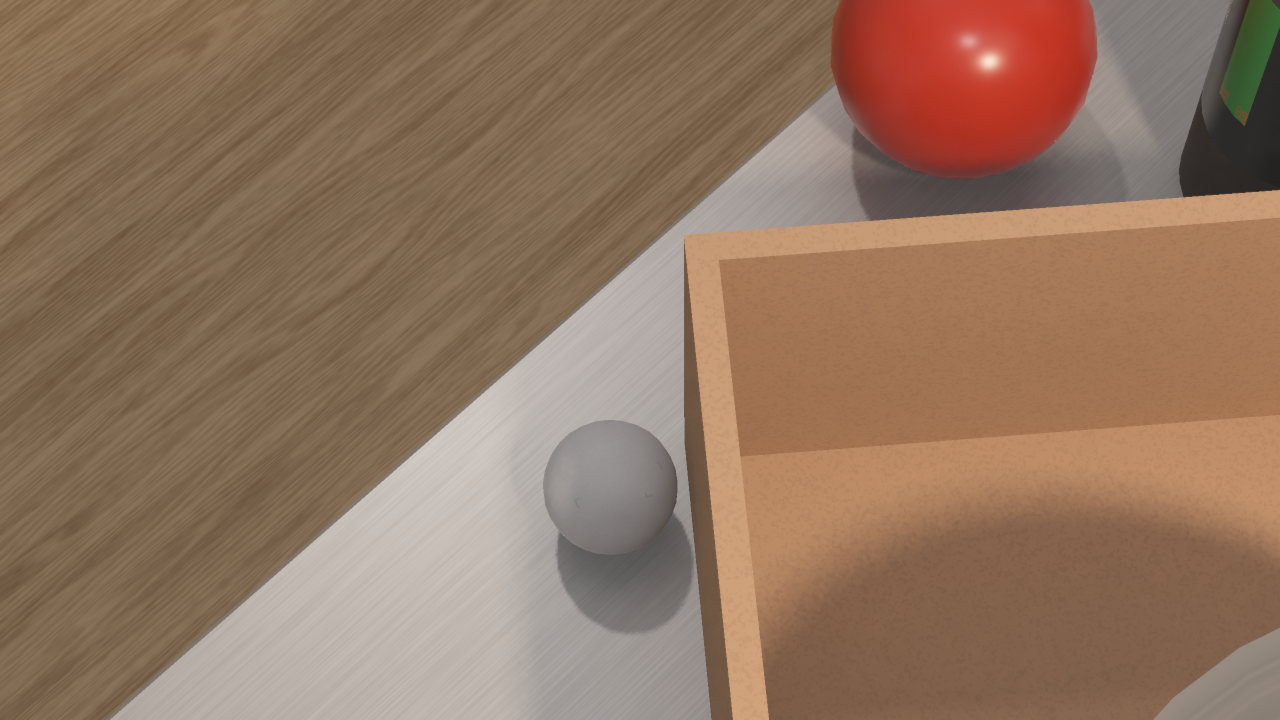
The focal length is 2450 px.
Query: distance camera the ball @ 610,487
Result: The depth is 0.70 metres.
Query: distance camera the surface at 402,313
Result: The depth is 1.82 metres.
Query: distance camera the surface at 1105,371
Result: The depth is 0.72 metres.
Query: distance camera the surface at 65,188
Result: The depth is 1.88 metres.
